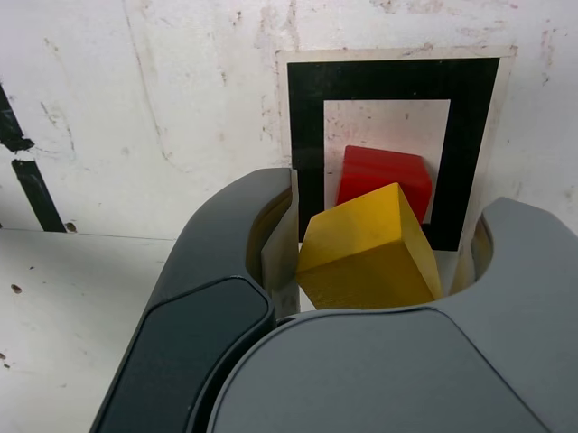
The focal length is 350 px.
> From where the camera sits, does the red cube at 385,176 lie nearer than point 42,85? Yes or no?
yes
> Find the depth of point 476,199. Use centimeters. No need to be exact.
19
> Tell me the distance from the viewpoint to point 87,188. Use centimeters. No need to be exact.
23
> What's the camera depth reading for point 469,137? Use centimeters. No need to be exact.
17
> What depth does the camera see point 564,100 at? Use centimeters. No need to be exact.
16
